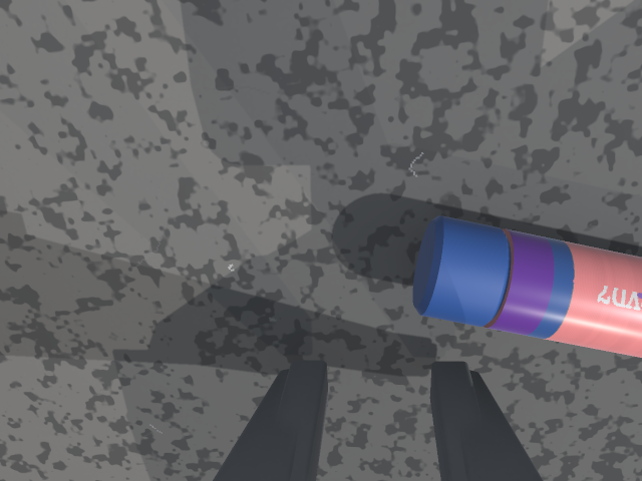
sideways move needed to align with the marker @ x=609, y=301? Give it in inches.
Right by 1.3 inches
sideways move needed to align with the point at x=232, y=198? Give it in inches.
Left by 1.0 inches
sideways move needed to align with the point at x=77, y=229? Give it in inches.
Left by 2.1 inches
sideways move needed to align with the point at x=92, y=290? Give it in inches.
Left by 2.1 inches
